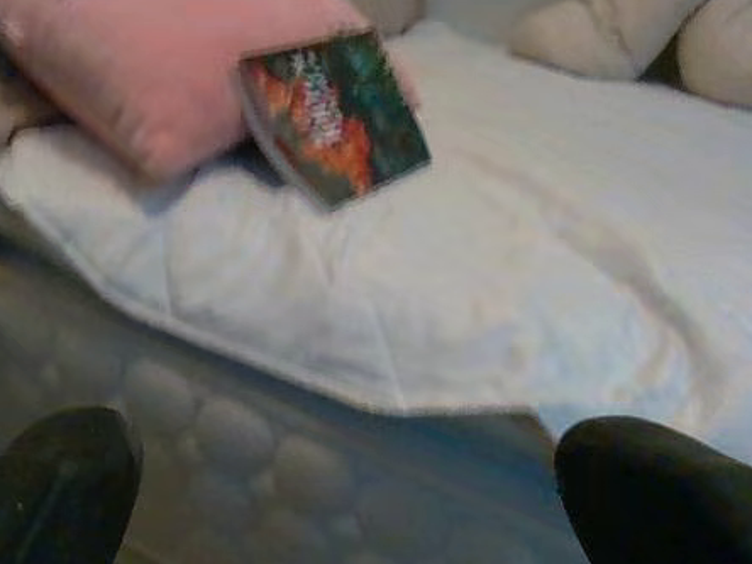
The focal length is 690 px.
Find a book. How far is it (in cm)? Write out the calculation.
Pixel: (332, 116)
Edge pixels: (299, 47), (365, 194)
Size in the image = √((365 − 299)² + (194 − 47)²) = 161 px
Physical size ≈ 13.8 cm
Depth = focal length × physical size / size in the image = 690 × 13.8 / 161 = 59.1 cm
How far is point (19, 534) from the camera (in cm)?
6.5
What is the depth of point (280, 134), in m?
0.555
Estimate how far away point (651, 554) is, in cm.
7.9
